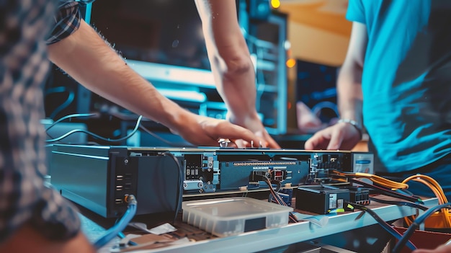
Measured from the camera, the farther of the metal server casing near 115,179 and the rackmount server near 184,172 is the rackmount server.
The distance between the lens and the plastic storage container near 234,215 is 0.768 m.
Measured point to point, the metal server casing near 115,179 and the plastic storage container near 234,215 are 0.203 m apart.
